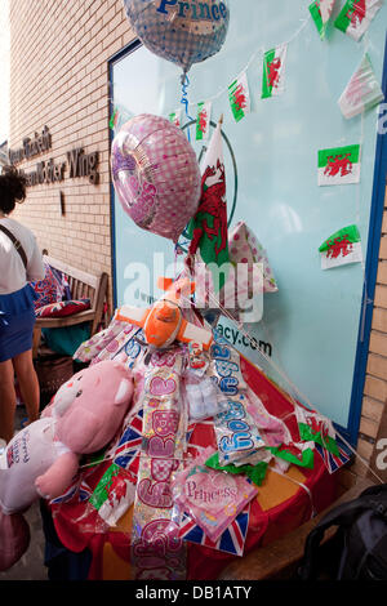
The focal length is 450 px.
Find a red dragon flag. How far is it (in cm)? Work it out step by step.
Pixel: (212, 214)
Endpoints: (214, 290), (221, 119)
Apparent size = sqrt((221 - 214)^2 + (290 - 119)^2) = 171 px
Physical size ≈ 61.9 cm
Distance = focal length * physical size / apparent size = 450 * 61.9 / 171 = 162.9 cm
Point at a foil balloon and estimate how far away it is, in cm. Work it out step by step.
Pixel: (155, 174)
Endpoints: (139, 115), (173, 241)
Apparent size = sqrt((173 - 139)^2 + (241 - 115)^2) = 131 px
Physical size ≈ 43.6 cm
Distance = focal length * physical size / apparent size = 450 * 43.6 / 131 = 149.8 cm
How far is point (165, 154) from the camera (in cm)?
145.6
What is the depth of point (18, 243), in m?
2.247
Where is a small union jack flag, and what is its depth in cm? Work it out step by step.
Pixel: (225, 539)
Endpoints: (179, 533), (245, 534)
Apparent size = sqrt((245 - 179)^2 + (534 - 533)^2) = 66 px
Physical size ≈ 18.9 cm
Distance = focal length * physical size / apparent size = 450 * 18.9 / 66 = 128.9 cm
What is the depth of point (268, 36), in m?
1.741
